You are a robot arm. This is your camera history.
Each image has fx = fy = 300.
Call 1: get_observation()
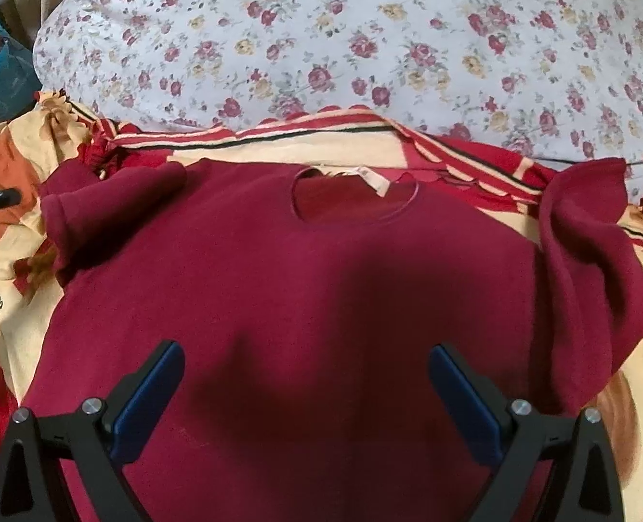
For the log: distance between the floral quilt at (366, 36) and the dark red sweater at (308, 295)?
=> Approx. 27.3 cm.
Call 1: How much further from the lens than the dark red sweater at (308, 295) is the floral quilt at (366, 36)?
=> Approx. 8.0 cm.
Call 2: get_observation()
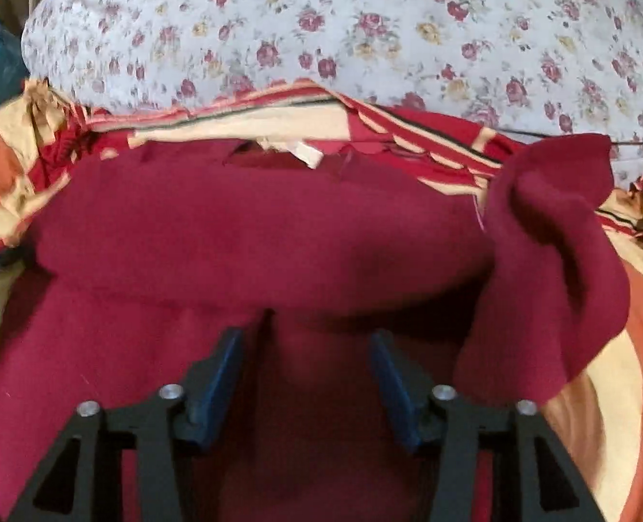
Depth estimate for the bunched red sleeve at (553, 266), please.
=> Approx. 12.3 cm.
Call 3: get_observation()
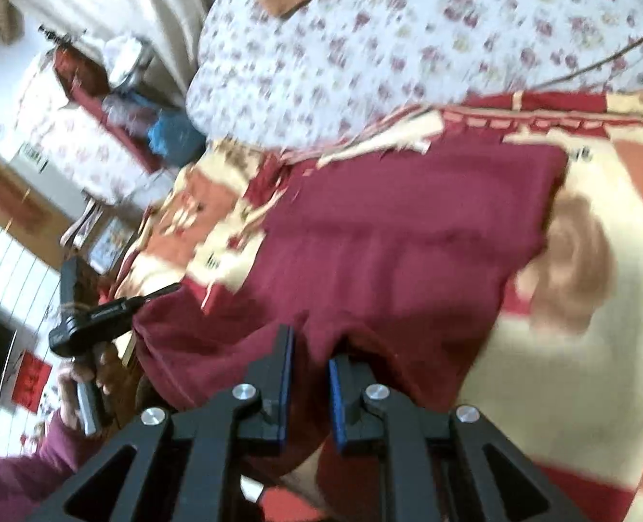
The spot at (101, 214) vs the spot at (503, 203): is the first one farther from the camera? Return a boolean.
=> True
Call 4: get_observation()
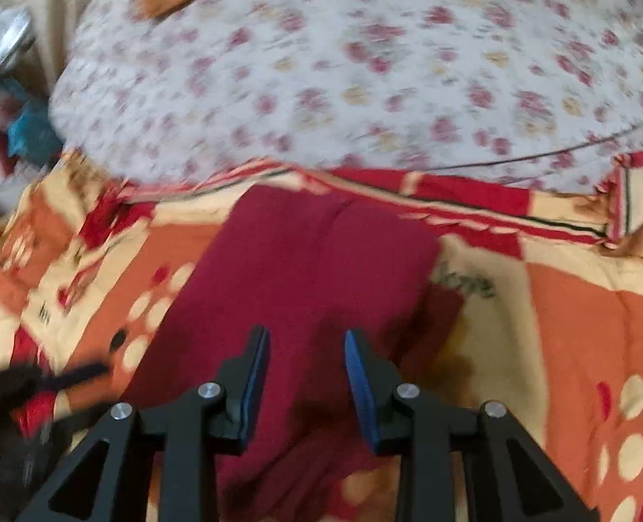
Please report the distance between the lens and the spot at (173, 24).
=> Approx. 31.1 cm.
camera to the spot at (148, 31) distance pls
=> Approx. 33.0 cm.
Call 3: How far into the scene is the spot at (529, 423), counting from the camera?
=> Approx. 13.1 cm.
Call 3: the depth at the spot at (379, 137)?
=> Approx. 47.9 cm.
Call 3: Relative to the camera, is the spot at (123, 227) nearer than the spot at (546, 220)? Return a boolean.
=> False
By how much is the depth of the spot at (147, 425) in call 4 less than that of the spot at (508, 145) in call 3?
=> 17.7 cm.
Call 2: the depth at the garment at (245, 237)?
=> Approx. 15.0 cm.
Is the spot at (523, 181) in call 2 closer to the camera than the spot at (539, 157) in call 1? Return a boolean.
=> True
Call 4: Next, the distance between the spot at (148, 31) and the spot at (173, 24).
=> Approx. 7.1 cm.
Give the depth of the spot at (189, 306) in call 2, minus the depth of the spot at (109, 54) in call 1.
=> -15.6 cm.
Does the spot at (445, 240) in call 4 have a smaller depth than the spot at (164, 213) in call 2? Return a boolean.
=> False
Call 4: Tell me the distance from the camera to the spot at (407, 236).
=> Approx. 20.9 cm.
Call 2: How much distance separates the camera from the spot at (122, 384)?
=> Approx. 11.8 cm.
